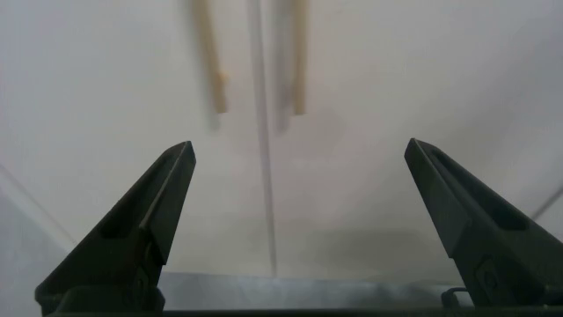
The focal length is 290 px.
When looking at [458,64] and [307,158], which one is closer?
[458,64]

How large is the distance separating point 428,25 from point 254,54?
16.5 cm

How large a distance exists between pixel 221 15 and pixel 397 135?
9.45 inches

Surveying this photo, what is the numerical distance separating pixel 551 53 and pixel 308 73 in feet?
0.775

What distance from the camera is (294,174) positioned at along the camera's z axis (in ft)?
1.339

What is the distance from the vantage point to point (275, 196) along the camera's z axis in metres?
0.445

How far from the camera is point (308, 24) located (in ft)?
0.868

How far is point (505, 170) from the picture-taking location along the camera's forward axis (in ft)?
1.271

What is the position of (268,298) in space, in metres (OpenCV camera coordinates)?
(-0.029, 0.351, 0.733)

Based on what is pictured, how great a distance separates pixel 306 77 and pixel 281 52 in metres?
0.038

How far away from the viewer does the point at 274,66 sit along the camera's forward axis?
29.5 centimetres

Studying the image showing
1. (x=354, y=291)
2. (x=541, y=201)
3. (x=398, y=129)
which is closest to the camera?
(x=398, y=129)

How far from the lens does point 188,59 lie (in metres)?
0.293

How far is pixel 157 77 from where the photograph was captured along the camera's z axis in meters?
0.306

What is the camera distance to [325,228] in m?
0.502

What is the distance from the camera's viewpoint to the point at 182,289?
2.392ft

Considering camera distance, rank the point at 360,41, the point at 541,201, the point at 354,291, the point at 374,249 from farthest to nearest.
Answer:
the point at 354,291 → the point at 374,249 → the point at 541,201 → the point at 360,41

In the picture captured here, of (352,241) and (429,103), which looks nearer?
(429,103)

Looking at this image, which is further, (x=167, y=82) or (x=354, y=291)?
(x=354, y=291)

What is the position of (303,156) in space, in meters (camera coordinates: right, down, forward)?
(0.030, -0.008, 0.383)

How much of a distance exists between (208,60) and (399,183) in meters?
0.305

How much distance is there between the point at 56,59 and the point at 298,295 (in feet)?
2.265

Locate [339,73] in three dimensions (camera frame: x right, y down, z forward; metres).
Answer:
(0.062, -0.092, 0.298)
